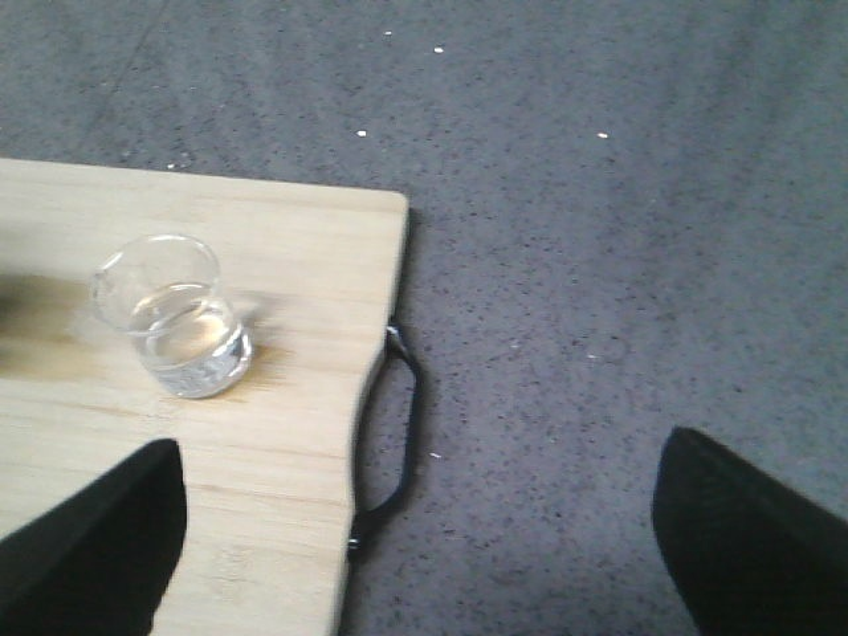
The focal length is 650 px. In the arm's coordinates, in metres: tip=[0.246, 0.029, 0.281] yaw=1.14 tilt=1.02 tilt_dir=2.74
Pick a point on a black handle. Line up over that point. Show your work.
Black handle: pixel (372, 520)
Spot straight below the gripper: below the picture
Error right in the picture ≈ -0.031 m
Error up in the picture ≈ 0.046 m
Picture right, in the arm's axes = (cos(yaw), sin(yaw)) = (cos(1.14), sin(1.14)) = (0.418, 0.909)
Picture up, in the arm's axes = (-sin(yaw), cos(yaw)) = (-0.909, 0.418)
Move = error right × picture right + error up × picture up = -0.031 × (0.418, 0.909) + 0.046 × (-0.909, 0.418) = (-0.055, -0.009) m
Goal = tip + move = (0.246, 0.029) + (-0.055, -0.009) = (0.191, 0.020) m
Distance to move = √((-0.055)² + (-0.009)²) = 0.056 m
Already lined up (within 0.02 m)? 0.056 ≥ 0.02, so no
